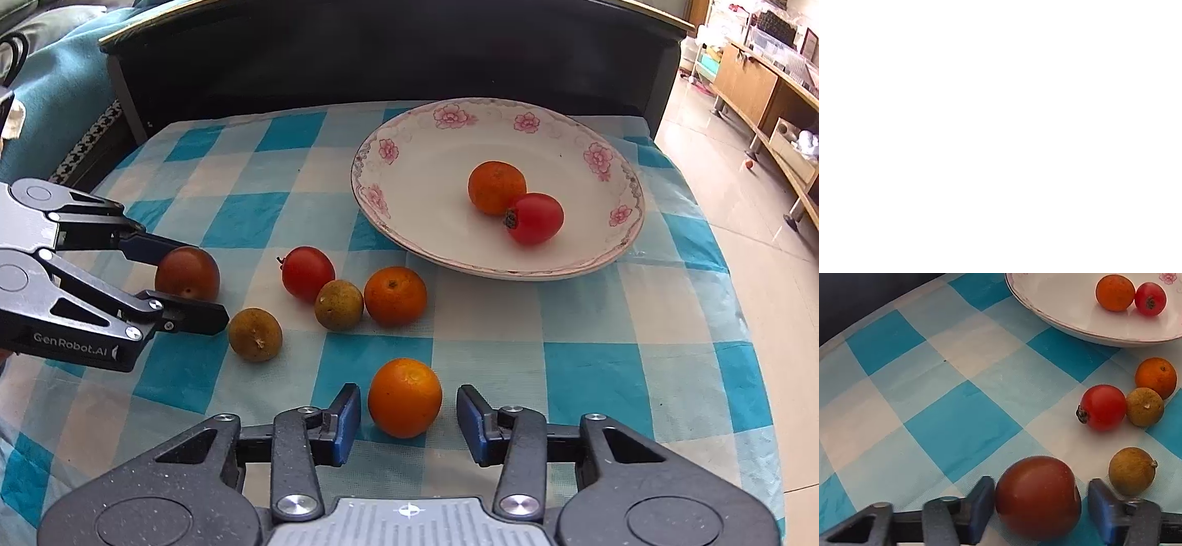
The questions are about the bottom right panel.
The tomato seen at (1102,407) — how wide is it in reality?
(A) 3.0 cm
(B) 1.4 cm
(A)
Compute the depth of the plate seen at (1033,288) in camera coordinates.
(A) 46.2 cm
(B) 81.7 cm
(C) 14.8 cm
(D) 26.2 cm
(D)
